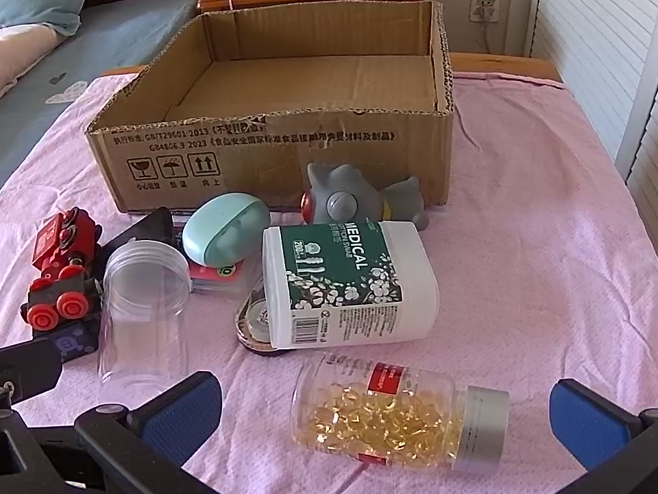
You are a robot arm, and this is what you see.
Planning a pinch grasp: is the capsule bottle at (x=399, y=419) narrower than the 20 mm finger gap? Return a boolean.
False
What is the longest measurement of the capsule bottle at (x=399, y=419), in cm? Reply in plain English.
In the real world, the longest dimension of the capsule bottle at (x=399, y=419) is about 9.1 cm.
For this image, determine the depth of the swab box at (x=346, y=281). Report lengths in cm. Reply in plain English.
The swab box at (x=346, y=281) lies at roughly 24.4 cm from the camera.
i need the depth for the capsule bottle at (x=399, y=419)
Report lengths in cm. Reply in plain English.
The depth of the capsule bottle at (x=399, y=419) is 20.6 cm.
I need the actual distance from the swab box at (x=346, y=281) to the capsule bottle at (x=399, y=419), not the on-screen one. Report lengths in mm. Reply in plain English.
The 3D distance between the swab box at (x=346, y=281) and the capsule bottle at (x=399, y=419) comes to 72 mm.
